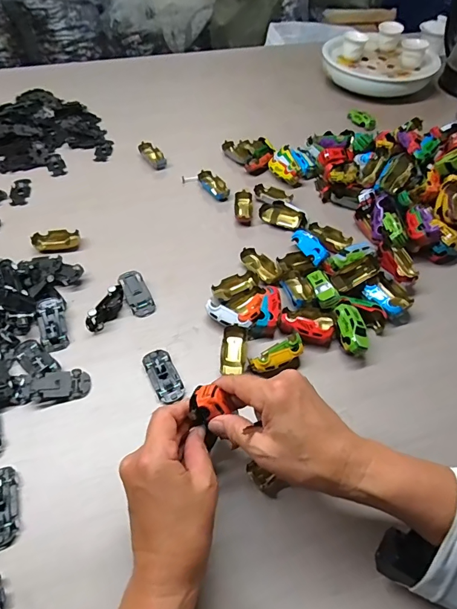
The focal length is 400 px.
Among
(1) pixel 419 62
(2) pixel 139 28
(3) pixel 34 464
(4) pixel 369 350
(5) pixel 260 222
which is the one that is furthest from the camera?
(2) pixel 139 28

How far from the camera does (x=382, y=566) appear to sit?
0.319 metres

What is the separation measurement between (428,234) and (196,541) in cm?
46.5

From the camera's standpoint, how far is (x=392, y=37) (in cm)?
88.3

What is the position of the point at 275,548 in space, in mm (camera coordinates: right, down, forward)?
(41, 215, 350)

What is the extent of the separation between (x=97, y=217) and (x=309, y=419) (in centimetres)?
48.3

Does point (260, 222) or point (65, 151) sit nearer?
point (260, 222)

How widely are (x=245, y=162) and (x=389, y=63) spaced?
0.464 metres

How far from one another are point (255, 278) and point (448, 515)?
32.9 cm

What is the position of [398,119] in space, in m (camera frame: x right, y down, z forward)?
(0.334, -0.364, 0.783)

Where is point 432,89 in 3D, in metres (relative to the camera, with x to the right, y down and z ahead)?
(0.452, -0.478, 0.882)

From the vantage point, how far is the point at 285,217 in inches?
24.40

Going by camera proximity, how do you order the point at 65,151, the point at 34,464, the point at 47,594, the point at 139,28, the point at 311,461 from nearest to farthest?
the point at 311,461, the point at 47,594, the point at 34,464, the point at 65,151, the point at 139,28

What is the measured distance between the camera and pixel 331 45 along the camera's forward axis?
0.876 m

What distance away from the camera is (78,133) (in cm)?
73.6

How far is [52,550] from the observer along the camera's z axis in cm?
34.7

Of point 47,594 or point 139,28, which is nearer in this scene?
point 47,594

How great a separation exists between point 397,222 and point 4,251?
0.548 metres

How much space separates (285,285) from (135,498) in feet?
1.051

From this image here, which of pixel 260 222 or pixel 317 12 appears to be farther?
pixel 317 12

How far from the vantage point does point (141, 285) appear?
0.515 metres

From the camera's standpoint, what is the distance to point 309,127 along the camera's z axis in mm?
820

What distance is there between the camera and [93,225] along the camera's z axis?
61.0 cm
